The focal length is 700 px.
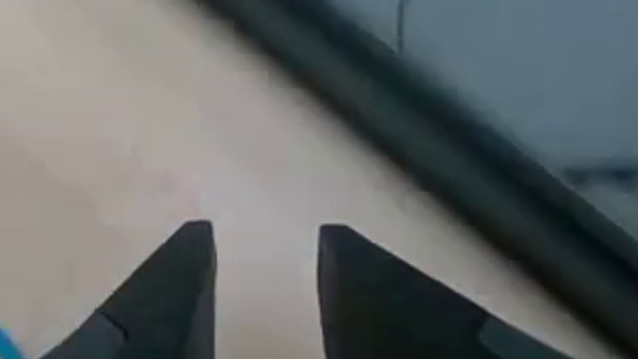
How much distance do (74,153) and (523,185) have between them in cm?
11.5

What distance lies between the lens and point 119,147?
0.184 meters

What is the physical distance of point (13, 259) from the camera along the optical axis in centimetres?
17.4

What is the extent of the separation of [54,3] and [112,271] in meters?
0.081

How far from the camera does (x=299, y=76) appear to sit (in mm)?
196

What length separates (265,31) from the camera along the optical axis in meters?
0.186

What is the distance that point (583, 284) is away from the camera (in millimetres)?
178

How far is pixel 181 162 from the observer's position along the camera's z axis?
18.5cm

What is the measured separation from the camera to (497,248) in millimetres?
189

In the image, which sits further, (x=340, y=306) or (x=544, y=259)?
(x=544, y=259)

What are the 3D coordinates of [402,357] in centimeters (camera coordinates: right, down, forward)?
(0.8, 1.9, 7.7)

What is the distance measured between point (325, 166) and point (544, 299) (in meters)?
0.063

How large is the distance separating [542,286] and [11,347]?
0.440 ft

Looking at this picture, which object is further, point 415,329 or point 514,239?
point 514,239

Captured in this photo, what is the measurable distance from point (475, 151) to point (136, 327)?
4.90 inches

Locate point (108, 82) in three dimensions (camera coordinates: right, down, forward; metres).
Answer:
(-0.059, -0.027, 0.189)

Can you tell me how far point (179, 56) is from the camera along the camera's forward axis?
0.193 m

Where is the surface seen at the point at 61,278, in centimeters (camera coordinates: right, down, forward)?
(-6.7, 2.6, 17.4)

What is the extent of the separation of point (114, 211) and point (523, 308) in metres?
0.106

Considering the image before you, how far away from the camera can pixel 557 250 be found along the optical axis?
177 mm

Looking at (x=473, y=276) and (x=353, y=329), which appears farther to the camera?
(x=473, y=276)
